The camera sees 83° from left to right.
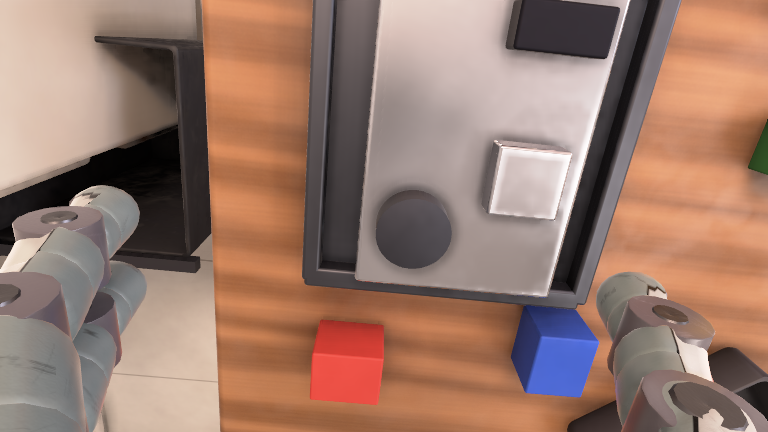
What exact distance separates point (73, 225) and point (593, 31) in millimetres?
244

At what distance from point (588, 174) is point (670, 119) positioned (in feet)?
0.274

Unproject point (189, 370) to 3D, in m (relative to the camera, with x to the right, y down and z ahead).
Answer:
(-0.637, 0.506, 1.424)

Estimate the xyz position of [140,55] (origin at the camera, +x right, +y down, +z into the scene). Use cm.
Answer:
(-38.7, -25.5, 69.1)

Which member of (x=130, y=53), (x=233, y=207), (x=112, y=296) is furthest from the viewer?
(x=130, y=53)

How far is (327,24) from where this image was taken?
10.76 inches

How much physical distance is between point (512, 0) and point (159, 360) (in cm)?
153.3

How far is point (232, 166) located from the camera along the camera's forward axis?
0.353 metres

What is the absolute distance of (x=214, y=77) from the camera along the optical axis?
1.076 feet

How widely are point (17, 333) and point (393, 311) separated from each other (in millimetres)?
356

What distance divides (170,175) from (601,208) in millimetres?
991

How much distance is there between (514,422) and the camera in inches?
17.75

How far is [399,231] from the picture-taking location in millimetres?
271

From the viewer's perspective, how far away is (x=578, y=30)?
0.229m

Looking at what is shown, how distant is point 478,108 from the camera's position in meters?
0.263

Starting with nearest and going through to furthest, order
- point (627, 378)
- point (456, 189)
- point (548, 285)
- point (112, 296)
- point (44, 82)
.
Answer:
1. point (627, 378)
2. point (112, 296)
3. point (456, 189)
4. point (548, 285)
5. point (44, 82)

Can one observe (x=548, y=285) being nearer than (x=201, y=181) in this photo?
Yes

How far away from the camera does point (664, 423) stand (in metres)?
0.071

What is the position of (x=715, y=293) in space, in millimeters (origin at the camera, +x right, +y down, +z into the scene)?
(301, 70, 395)

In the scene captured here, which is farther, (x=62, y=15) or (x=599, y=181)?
(x=62, y=15)

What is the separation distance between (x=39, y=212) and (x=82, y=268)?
0.079 feet

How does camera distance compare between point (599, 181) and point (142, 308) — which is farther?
point (142, 308)

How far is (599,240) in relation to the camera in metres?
0.327
